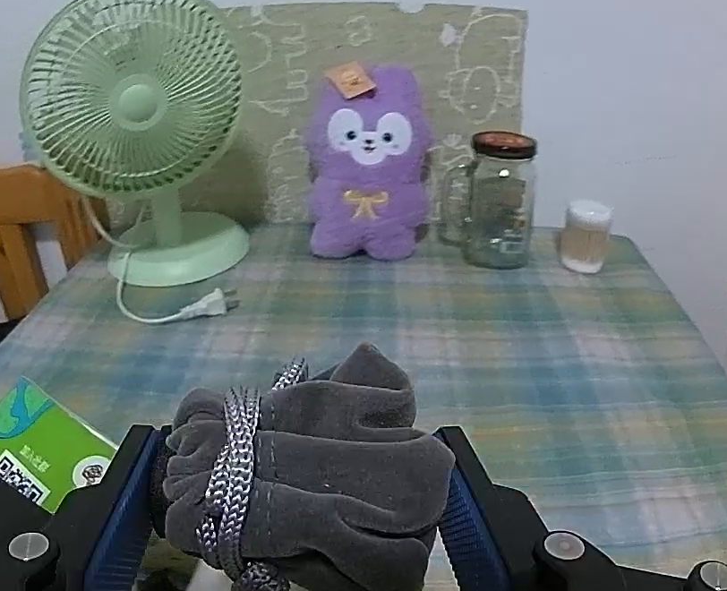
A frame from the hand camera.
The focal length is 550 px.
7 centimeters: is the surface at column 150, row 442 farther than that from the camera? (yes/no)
yes
